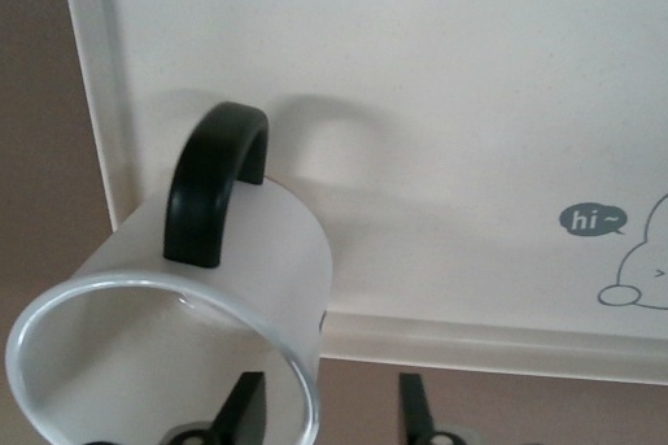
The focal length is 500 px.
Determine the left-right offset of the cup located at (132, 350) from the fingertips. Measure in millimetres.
It comes to 78 mm left.
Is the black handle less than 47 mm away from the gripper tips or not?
no
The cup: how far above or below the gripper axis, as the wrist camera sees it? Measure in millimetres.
That's 12 mm up, gripper frame.
